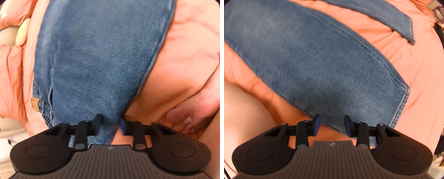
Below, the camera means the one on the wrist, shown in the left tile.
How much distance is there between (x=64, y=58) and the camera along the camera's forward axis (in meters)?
0.185

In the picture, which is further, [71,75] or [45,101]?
[45,101]

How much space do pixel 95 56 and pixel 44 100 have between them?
259mm

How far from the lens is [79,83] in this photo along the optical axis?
17.9 cm

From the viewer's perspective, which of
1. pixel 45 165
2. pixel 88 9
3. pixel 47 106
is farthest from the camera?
pixel 47 106

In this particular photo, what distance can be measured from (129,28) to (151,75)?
0.243ft

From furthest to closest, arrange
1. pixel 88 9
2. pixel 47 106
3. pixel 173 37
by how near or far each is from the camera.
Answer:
pixel 47 106, pixel 88 9, pixel 173 37

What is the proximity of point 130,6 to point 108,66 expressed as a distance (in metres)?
0.106

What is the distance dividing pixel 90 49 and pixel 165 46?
0.116 meters

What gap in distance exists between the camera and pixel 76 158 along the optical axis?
4.8cm

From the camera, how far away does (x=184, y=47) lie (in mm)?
96

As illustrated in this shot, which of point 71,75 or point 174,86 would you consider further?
point 71,75

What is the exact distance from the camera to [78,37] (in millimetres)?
162

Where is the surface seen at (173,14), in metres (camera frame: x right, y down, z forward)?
(0.084, -0.103, 0.088)

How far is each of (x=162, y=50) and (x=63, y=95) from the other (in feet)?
0.671

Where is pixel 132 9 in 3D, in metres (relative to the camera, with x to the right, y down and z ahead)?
(0.032, -0.125, 0.116)

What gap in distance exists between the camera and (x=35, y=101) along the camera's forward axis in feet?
1.035

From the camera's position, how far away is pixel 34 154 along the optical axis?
0.041m

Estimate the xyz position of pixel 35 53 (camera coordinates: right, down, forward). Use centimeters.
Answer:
(-31.3, -15.8, 31.9)

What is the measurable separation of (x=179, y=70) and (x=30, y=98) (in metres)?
0.661

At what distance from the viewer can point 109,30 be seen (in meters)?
0.139

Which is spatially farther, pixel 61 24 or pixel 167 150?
pixel 61 24

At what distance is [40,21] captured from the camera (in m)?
0.308
